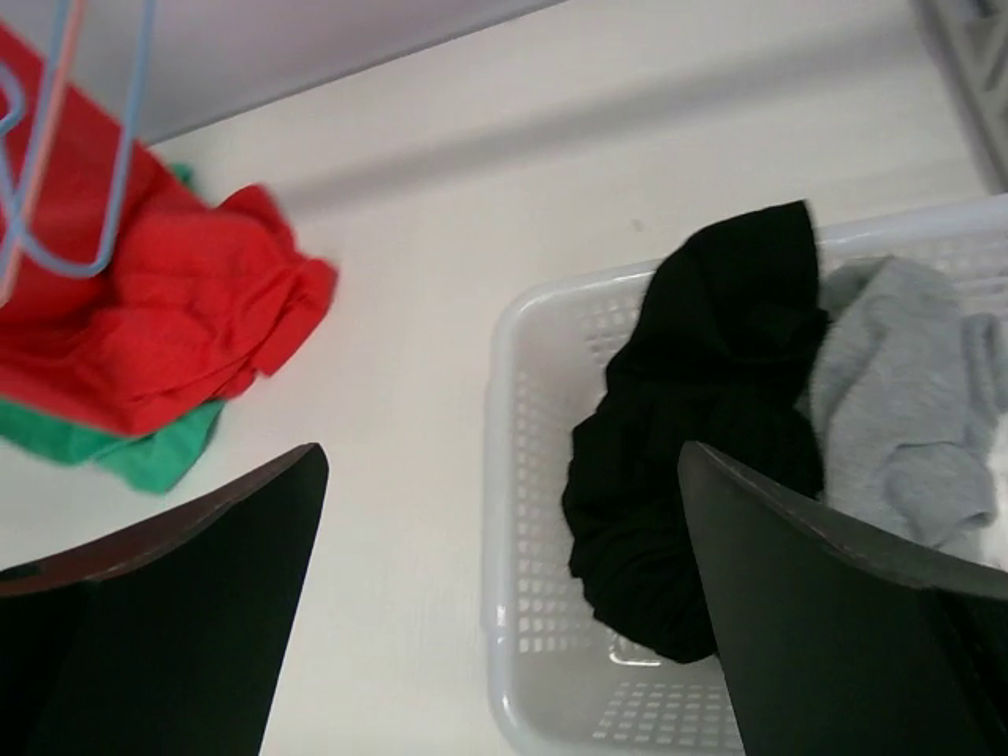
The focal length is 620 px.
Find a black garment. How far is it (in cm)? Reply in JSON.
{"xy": [712, 366], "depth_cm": 32.9}
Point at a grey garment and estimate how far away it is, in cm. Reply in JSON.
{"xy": [907, 392], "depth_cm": 27.9}
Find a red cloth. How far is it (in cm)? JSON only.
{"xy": [208, 298], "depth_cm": 58.7}
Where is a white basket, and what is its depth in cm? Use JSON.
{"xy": [578, 692], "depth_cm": 33.9}
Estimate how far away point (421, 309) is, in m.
0.551
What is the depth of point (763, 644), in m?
0.103
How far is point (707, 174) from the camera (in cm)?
49.4
